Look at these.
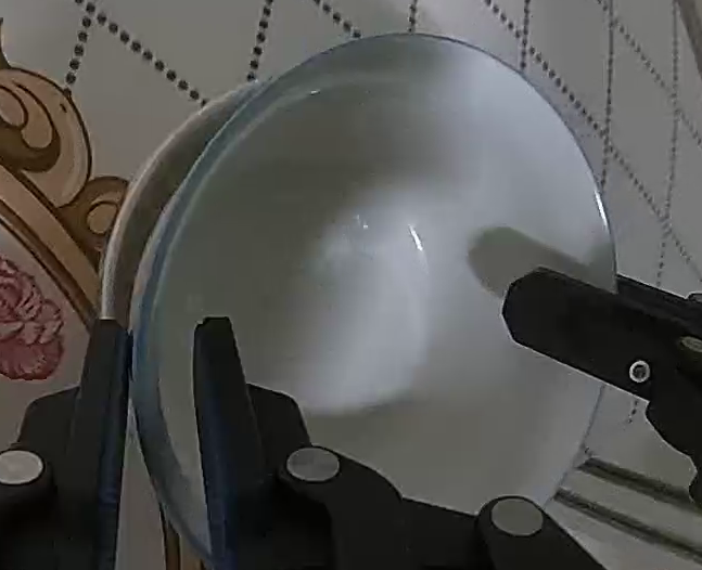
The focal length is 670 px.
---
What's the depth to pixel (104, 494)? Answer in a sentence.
Relative to the camera, pixel (104, 494) sits at a depth of 3 inches.
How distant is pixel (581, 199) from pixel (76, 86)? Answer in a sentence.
Pixel (76, 86) and pixel (581, 199) sit about 6 inches from each other.
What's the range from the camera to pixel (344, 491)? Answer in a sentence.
By my estimate, pixel (344, 491) is 3 inches from the camera.
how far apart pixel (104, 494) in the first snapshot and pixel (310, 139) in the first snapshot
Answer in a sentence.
Pixel (310, 139) in the first snapshot lies at a distance from pixel (104, 494) in the first snapshot of about 4 inches.
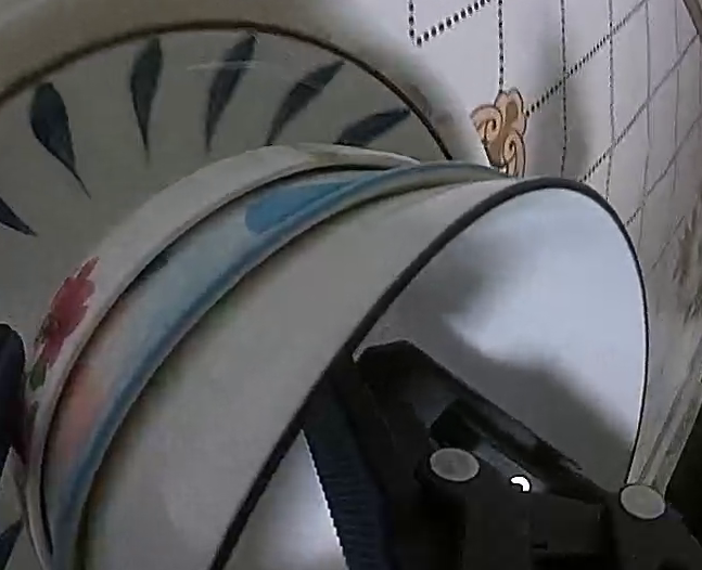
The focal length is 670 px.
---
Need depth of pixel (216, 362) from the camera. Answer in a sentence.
From the lens, pixel (216, 362) is about 4 inches away.
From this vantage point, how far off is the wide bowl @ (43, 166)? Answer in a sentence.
From the lens, the wide bowl @ (43, 166) is about 6 inches away.
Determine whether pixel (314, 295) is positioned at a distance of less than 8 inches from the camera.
yes
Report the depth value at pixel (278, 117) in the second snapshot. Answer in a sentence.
The camera depth at pixel (278, 117) in the second snapshot is 7 inches.
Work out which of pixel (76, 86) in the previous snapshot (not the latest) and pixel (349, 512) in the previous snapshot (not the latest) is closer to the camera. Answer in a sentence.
Between pixel (349, 512) in the previous snapshot (not the latest) and pixel (76, 86) in the previous snapshot (not the latest), the nearer to the camera turns out to be pixel (349, 512) in the previous snapshot (not the latest).
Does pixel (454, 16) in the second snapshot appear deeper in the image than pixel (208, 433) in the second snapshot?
yes
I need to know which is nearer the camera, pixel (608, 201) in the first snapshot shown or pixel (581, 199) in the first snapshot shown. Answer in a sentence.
Depth-wise, of pixel (608, 201) in the first snapshot shown and pixel (581, 199) in the first snapshot shown, the nearer is pixel (581, 199) in the first snapshot shown.
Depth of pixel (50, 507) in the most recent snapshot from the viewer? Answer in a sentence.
Pixel (50, 507) in the most recent snapshot is at a depth of 4 inches.
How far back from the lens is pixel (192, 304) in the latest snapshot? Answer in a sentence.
Looking through the camera, pixel (192, 304) in the latest snapshot is about 4 inches away.
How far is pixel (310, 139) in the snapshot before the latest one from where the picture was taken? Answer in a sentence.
The camera sees pixel (310, 139) in the snapshot before the latest one at a depth of 6 inches.
